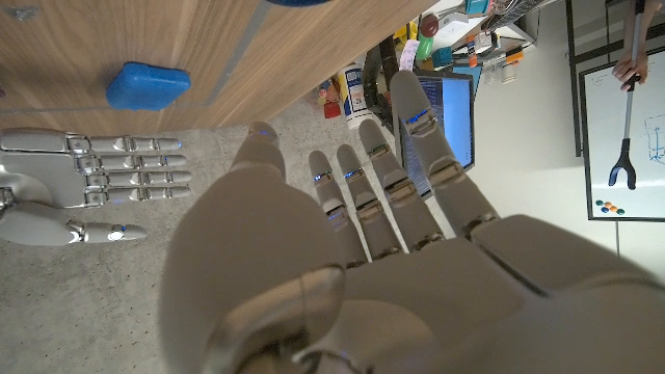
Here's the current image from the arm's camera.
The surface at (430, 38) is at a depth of 73.3 cm.
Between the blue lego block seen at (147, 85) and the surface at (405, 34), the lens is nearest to the blue lego block seen at (147, 85).
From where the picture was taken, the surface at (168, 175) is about 33.7 cm away.
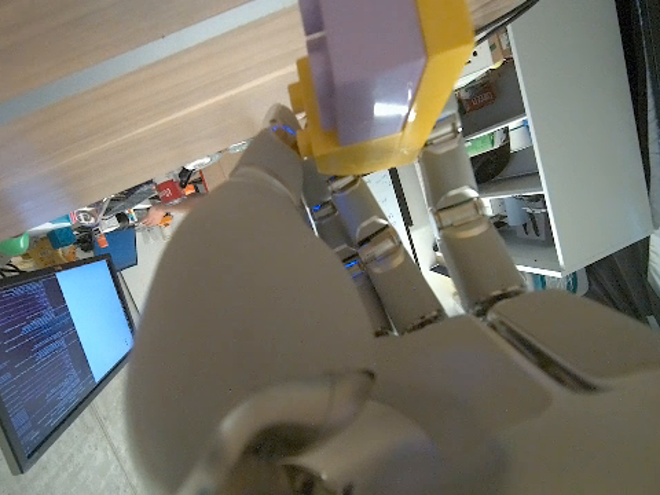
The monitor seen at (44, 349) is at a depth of 69.3 cm.
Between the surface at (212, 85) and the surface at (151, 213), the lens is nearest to the surface at (212, 85).
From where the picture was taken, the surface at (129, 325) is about 112.2 cm away.
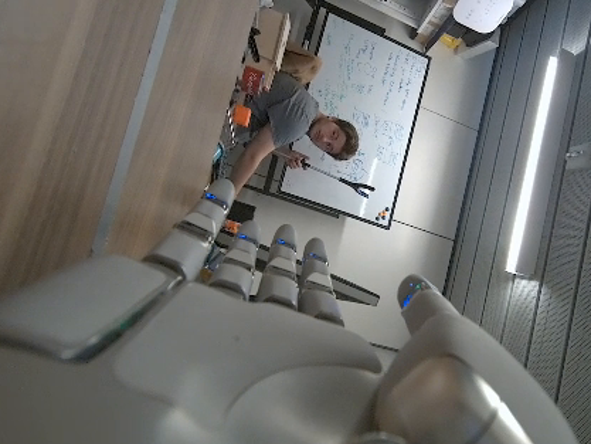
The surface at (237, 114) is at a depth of 110.8 cm.
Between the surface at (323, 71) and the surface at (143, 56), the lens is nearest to the surface at (143, 56).
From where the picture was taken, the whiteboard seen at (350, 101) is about 211.1 cm away.
